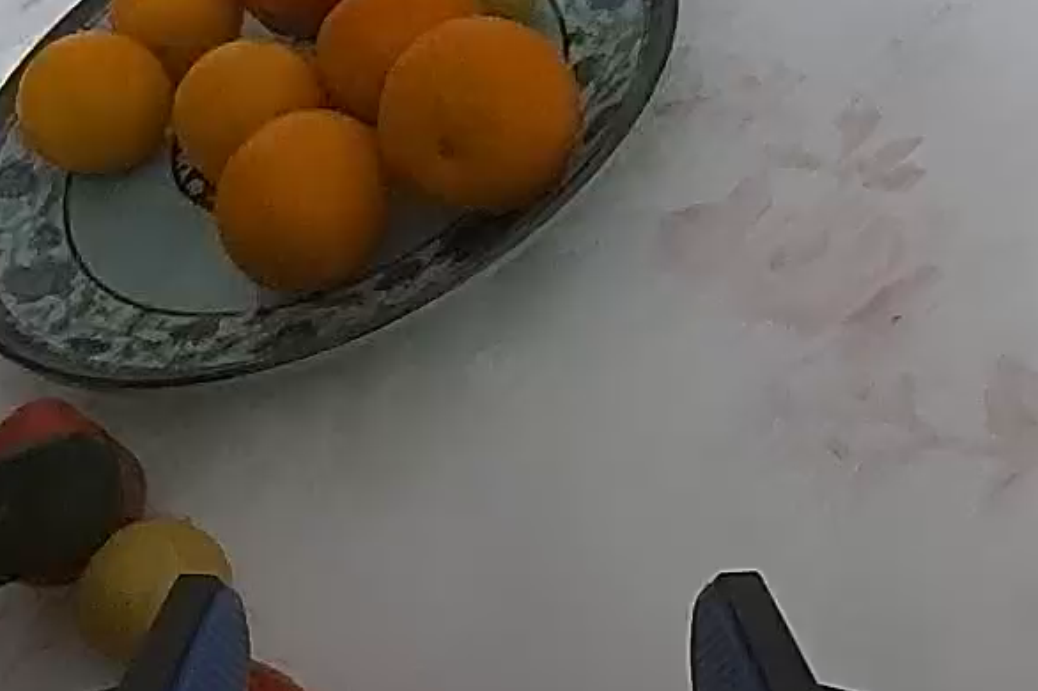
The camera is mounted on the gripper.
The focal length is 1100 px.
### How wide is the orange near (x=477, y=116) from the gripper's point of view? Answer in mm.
Around 34mm, I'd say.

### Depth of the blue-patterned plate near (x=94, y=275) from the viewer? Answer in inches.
9in or so.

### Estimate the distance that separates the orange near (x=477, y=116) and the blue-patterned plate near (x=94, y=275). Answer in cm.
approx 10cm

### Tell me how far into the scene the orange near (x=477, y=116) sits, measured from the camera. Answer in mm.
Estimated at 180mm.

